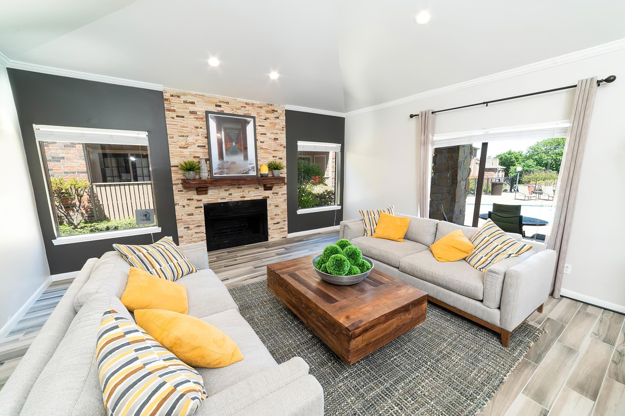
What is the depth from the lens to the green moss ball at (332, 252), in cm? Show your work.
Opposite edges: (322, 257), (340, 247)
True size parallel to the image plane ≈ 19.2 cm
Size in pixels = √((340 − 322)² + (257 − 247)²) = 21 px
Focal length ≈ 250 px
Distance from the camera = focal length × true size / size in pixels = 250 × 19.2 / 21 = 228.6 cm
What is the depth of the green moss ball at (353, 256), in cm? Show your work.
Opposite edges: (345, 247), (358, 263)
True size parallel to the image plane ≈ 19.1 cm
Size in pixels = √((358 − 345)² + (263 − 247)²) = 21 px
Distance from the camera = focal length × true size / size in pixels = 250 × 19.1 / 21 = 227.4 cm
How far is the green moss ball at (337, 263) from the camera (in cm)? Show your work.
Opposite edges: (325, 264), (350, 264)
True size parallel to the image plane ≈ 21.5 cm
Size in pixels = 350 − 325 = 25 px
Distance from the camera = focal length × true size / size in pixels = 250 × 21.5 / 25 = 215.0 cm
